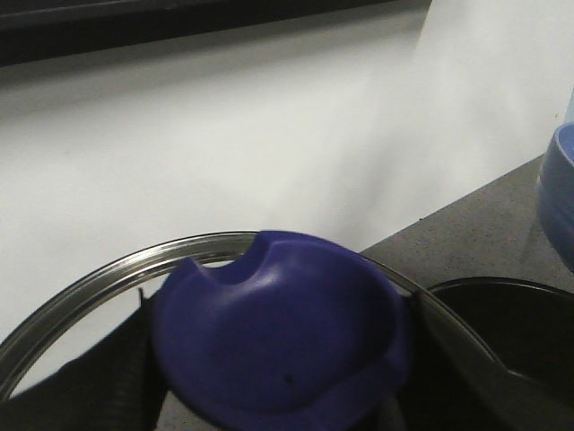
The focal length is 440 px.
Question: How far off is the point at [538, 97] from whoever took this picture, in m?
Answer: 0.666 m

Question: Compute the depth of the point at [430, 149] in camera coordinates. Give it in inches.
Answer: 21.8 in

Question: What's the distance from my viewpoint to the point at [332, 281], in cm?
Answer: 11.7 cm

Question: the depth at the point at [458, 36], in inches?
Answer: 19.5 in

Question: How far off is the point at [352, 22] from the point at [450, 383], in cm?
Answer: 36.8 cm

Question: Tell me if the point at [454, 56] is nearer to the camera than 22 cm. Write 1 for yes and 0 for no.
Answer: 0

